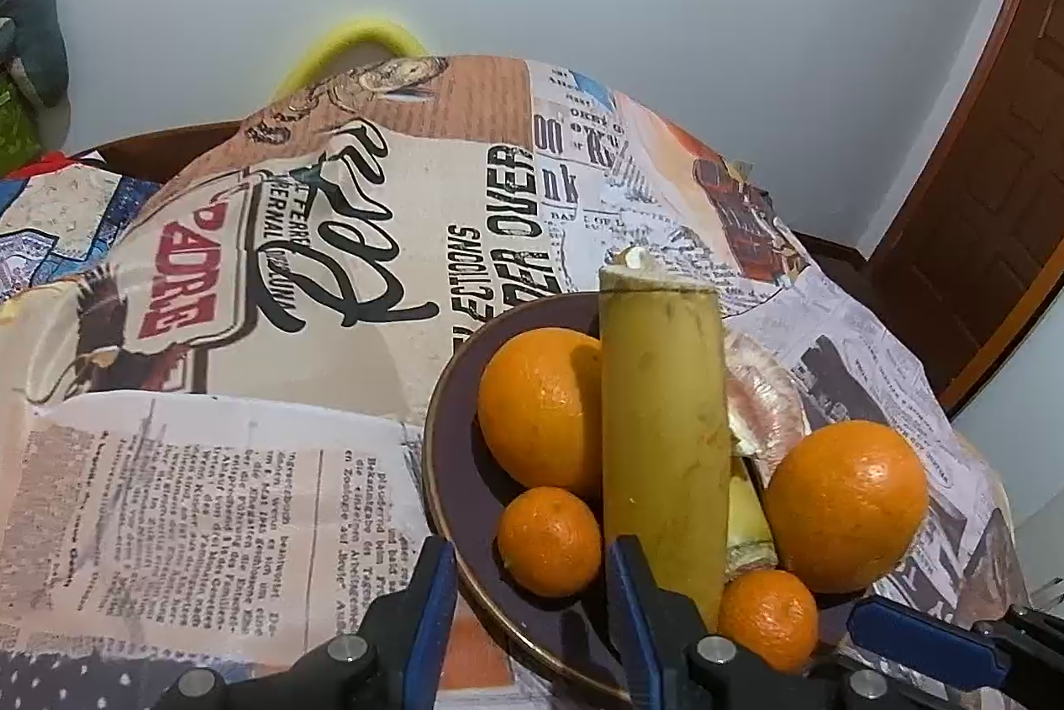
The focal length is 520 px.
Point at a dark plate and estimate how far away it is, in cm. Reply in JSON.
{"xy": [453, 468], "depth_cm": 17.2}
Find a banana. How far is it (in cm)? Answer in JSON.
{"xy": [664, 450], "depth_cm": 12.4}
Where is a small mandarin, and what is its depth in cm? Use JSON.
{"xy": [548, 543], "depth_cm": 14.0}
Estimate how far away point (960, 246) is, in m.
1.420
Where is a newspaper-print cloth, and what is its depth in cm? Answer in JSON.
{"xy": [198, 484], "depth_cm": 14.3}
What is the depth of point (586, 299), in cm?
24.0
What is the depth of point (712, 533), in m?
0.127
